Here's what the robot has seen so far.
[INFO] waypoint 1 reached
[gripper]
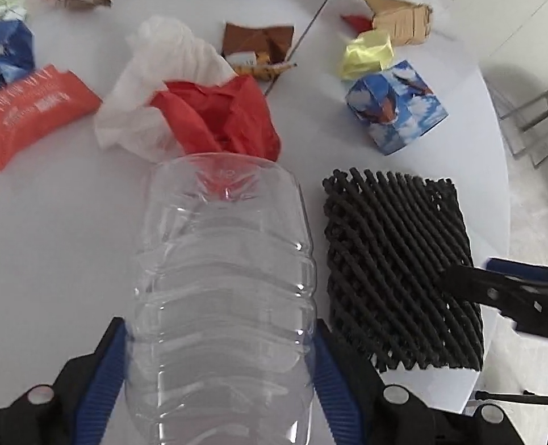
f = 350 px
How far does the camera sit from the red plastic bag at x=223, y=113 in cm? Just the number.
15.8
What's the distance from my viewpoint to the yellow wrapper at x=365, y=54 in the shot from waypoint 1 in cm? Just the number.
24.3
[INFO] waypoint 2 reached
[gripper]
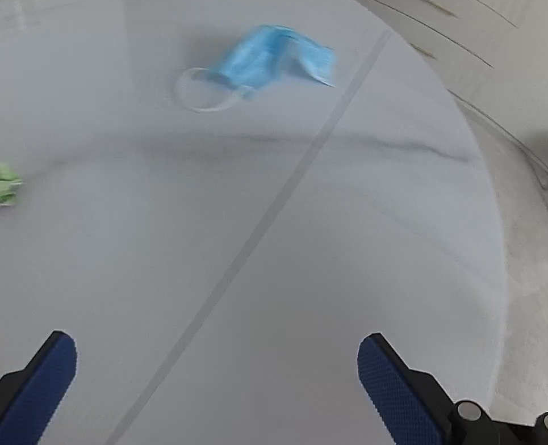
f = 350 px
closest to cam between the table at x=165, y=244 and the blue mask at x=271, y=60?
table
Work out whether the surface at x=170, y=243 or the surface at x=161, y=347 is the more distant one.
surface at x=170, y=243
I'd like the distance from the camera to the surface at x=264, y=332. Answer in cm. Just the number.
22.4
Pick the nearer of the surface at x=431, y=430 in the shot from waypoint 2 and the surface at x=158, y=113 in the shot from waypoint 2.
surface at x=431, y=430 in the shot from waypoint 2
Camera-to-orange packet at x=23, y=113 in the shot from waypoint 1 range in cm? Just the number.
14.3
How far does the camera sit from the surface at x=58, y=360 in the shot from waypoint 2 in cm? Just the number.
8.5
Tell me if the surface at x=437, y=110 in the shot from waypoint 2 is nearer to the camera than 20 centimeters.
No
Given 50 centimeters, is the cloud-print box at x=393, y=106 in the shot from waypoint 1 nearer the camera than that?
Yes
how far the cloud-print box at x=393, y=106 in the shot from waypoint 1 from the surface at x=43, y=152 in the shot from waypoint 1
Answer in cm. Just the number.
20.8
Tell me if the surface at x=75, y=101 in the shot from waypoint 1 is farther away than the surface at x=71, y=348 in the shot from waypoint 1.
Yes
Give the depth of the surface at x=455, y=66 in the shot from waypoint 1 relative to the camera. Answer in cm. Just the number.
33.2
